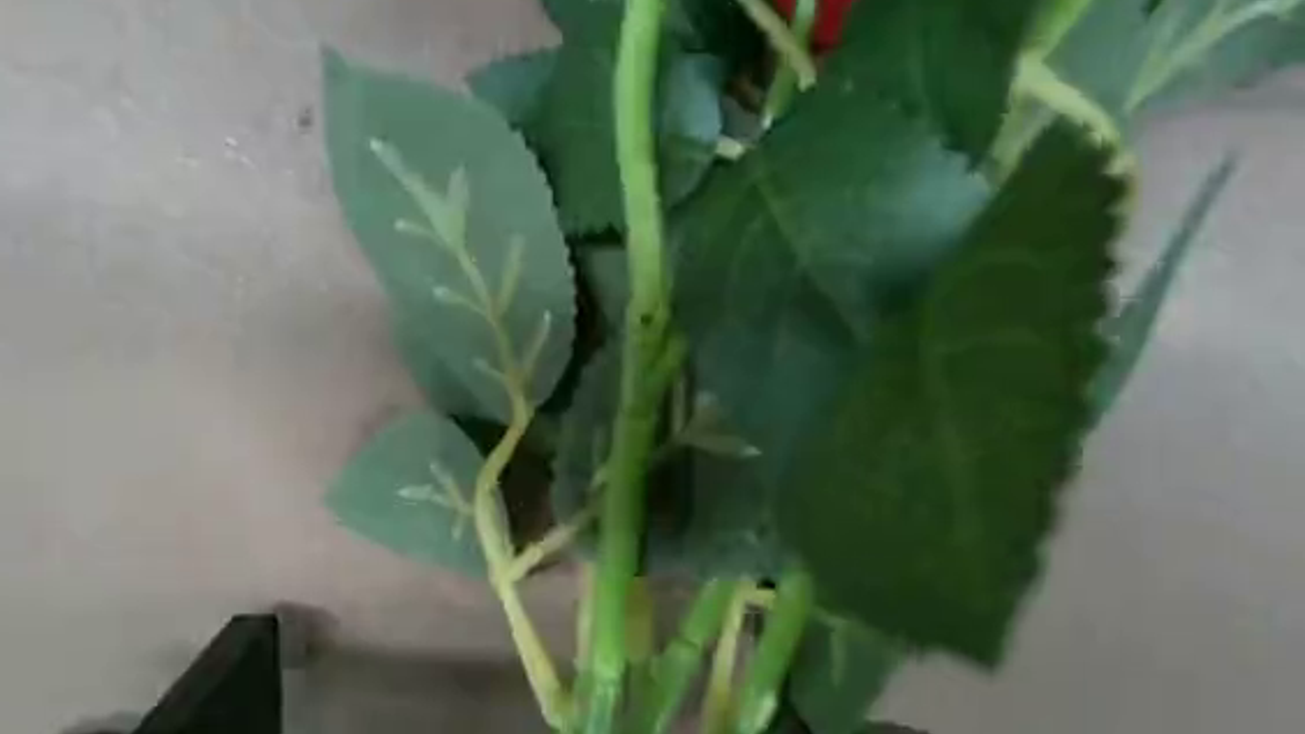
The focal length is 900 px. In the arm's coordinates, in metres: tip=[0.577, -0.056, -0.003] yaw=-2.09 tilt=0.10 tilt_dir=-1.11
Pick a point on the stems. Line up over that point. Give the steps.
Stems: pixel (621, 478)
Spot straight below the gripper: (521, 639)
Error right in the image ~ 0.014 m
Error up in the image ~ 0.037 m
Image right, in the arm's axes = (cos(yaw), sin(yaw)) = (cos(-2.09), sin(-2.09)) = (-0.496, -0.868)
Image up, in the arm's axes = (-sin(yaw), cos(yaw)) = (0.868, -0.496)
Move = error right * image right + error up * image up = 0.014 * (-0.496, -0.868) + 0.037 * (0.868, -0.496) = (0.025, -0.031) m
New position = tip + move = (0.577, -0.056) + (0.025, -0.031) = (0.602, -0.087) m
Length of the move = sqrt(0.025**2 + (-0.031)**2) = 0.040 m
Lined up before moving (within 0.02 m)? 0.040 >= 0.02, so no
